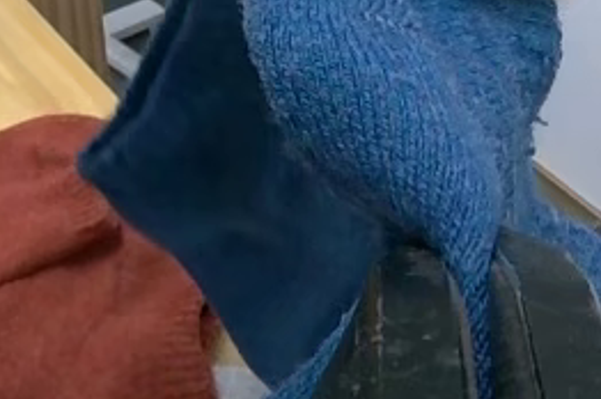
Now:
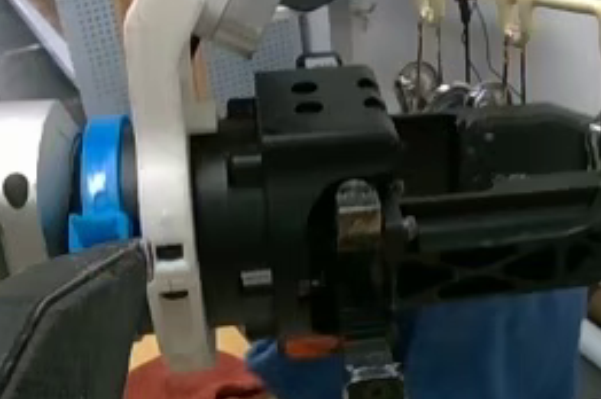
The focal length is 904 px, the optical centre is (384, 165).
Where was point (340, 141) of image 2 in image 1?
moved
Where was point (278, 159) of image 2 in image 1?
out of view
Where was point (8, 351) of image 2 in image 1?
on the gripper
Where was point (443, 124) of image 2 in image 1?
moved
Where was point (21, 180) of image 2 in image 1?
out of view
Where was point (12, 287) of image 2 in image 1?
on the gripper
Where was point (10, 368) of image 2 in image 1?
on the gripper
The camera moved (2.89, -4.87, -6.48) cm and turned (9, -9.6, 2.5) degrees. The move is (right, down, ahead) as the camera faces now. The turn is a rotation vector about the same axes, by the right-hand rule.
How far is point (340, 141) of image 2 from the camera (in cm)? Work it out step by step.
Match in image 1: it moved, so can't triangulate
Depth by eye ≈ 17.9 cm
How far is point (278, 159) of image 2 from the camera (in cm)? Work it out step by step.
Match in image 1: out of view, so can't triangulate
Depth by eye ≈ 17.7 cm
